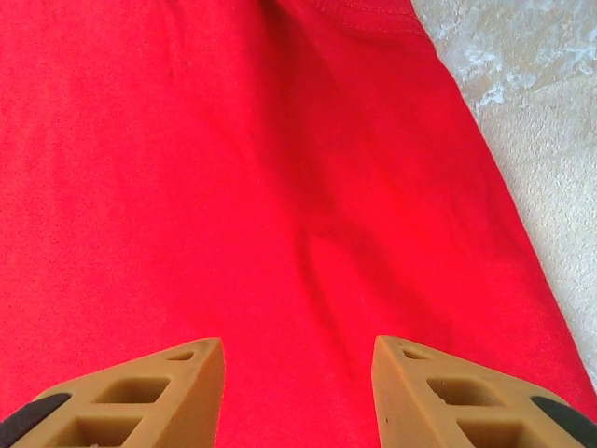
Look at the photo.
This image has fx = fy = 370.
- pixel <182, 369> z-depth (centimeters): 7.4
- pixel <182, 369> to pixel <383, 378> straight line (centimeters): 4.4
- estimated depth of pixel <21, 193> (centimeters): 27.0
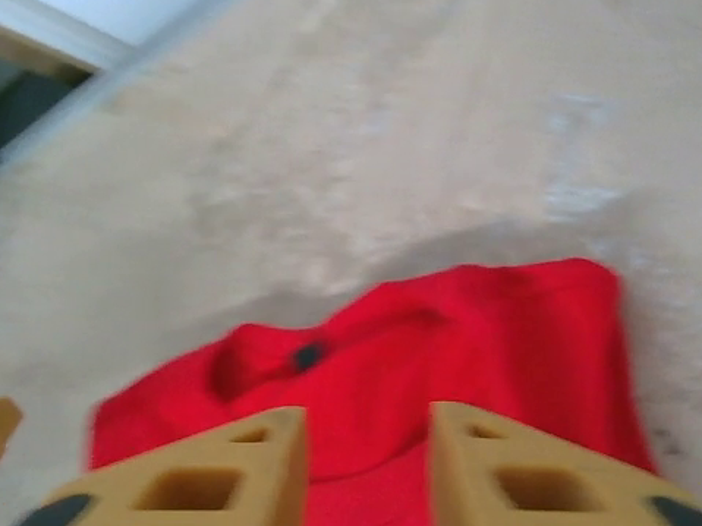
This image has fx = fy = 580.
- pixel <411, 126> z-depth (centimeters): 30.0
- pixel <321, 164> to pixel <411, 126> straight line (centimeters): 6.4
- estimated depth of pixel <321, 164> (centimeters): 33.9
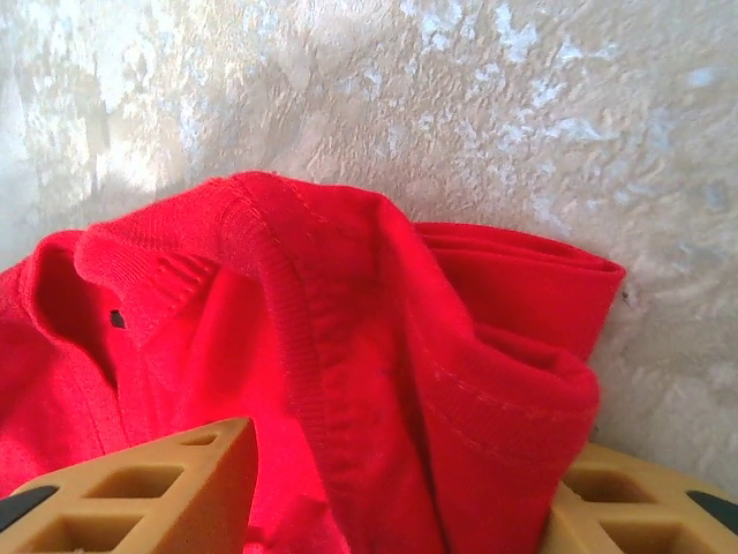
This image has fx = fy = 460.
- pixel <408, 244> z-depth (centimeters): 7.3
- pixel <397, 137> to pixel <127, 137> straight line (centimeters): 10.9
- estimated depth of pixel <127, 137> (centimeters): 15.3
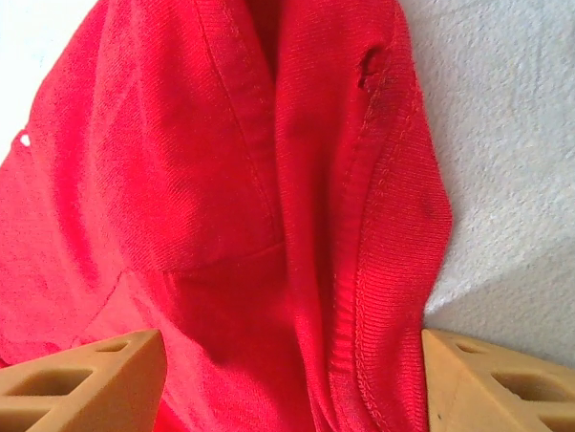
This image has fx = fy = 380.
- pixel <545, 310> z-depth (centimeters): 7.4
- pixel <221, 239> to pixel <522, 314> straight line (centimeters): 6.7
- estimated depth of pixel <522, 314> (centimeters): 7.6
